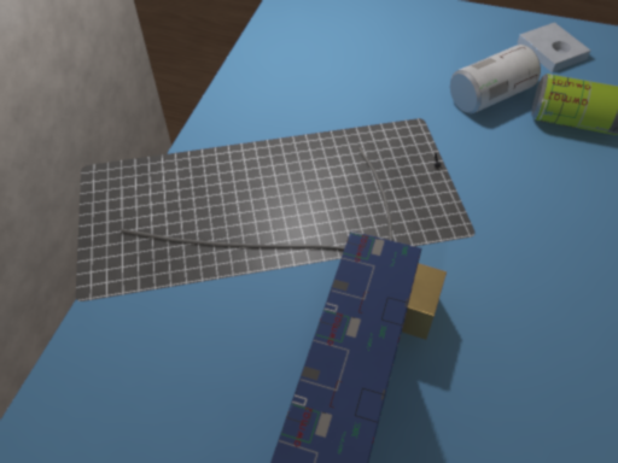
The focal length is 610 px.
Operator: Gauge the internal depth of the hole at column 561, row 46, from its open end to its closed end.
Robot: 1.6 centimeters
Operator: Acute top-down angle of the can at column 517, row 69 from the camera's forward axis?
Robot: 60 deg
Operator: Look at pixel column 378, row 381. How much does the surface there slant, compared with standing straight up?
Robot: 90 deg
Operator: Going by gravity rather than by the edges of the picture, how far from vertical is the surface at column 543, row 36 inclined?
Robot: 90 deg
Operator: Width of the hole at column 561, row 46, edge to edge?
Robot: 3.0 centimeters
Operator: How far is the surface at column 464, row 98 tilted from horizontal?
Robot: 90 deg
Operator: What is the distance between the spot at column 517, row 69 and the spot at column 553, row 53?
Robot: 13.3 centimeters
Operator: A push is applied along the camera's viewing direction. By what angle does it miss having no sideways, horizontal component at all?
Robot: 37 deg
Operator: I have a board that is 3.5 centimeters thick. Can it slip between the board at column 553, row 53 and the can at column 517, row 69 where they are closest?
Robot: Yes
